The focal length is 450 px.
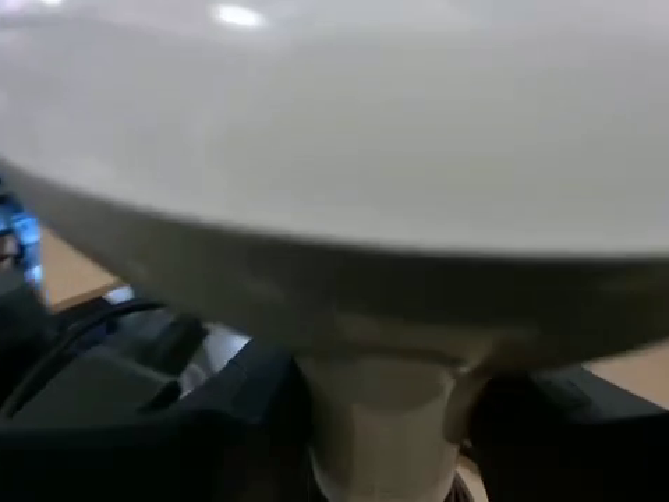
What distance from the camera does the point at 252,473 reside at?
5.3 centimetres

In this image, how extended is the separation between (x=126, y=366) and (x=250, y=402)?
0.366ft

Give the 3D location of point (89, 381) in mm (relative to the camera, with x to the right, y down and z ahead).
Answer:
(-80, 43, 151)

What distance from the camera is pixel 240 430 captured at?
5.1cm

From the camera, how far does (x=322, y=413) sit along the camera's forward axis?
0.264 feet

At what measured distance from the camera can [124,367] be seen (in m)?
0.154

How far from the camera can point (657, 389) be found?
0.545m

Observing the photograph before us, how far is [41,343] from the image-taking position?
174 millimetres

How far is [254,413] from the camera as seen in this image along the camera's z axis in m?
0.059

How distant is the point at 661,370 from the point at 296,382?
68.4cm

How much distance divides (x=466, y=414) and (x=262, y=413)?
1.66 inches

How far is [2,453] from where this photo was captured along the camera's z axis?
1.43 inches

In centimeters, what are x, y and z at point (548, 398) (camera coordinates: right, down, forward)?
(2.9, 2.0, 6.0)

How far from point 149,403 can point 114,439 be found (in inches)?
4.66

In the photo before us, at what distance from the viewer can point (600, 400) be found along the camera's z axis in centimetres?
5.9

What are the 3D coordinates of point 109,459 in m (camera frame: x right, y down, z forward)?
(-0.018, 0.016, 0.036)
